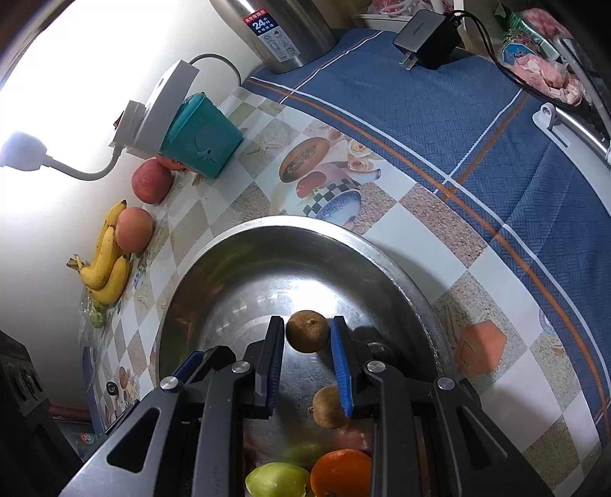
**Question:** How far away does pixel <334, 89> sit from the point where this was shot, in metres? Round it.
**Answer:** That's 0.20 m.

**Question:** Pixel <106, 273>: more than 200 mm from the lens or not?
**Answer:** Yes.

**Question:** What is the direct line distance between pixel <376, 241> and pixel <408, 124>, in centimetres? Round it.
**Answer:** The distance is about 11 cm.

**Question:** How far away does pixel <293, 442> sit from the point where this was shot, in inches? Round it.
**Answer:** I'd say 5 in.

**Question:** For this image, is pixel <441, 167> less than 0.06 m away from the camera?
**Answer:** No.

